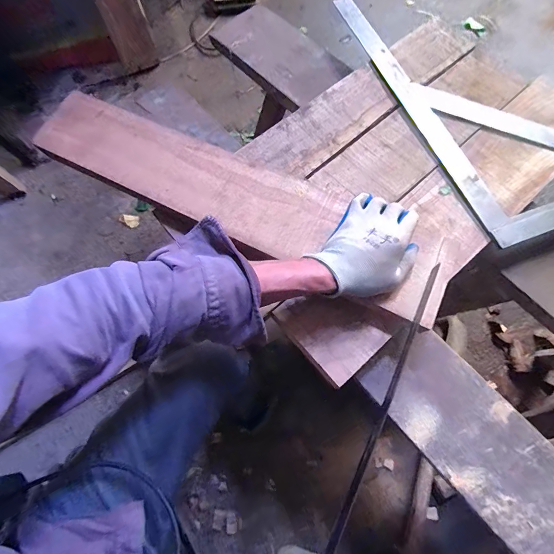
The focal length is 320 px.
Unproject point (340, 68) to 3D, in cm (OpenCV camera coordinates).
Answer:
(14.2, -46.6, 71.8)

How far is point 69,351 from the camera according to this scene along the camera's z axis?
243mm

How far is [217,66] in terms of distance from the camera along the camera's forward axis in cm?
137.1

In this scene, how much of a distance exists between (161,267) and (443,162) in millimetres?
477

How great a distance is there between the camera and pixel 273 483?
31.76 inches

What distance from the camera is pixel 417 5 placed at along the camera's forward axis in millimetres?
1617

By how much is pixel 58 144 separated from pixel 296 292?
1.542ft

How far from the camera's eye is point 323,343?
0.429 metres

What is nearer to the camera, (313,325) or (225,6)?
(313,325)

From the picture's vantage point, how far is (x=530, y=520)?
38.7 cm

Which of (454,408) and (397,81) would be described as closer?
(454,408)

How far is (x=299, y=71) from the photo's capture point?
649mm

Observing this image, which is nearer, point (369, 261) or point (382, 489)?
point (369, 261)

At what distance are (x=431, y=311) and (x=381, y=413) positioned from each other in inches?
21.08

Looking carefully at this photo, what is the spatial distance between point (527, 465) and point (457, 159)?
448 millimetres

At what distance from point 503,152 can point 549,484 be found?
1.602 feet

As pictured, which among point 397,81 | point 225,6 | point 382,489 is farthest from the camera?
point 225,6

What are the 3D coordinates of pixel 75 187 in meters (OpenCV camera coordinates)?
(-0.670, -0.298, 1.070)

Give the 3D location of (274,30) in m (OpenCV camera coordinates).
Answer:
(-0.005, -0.551, 0.717)

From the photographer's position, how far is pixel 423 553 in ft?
2.348

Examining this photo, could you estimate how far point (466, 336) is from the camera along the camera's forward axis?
36.97 inches

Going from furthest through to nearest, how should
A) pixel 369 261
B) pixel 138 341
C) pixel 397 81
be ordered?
pixel 397 81 → pixel 369 261 → pixel 138 341

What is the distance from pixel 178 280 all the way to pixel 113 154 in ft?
1.157
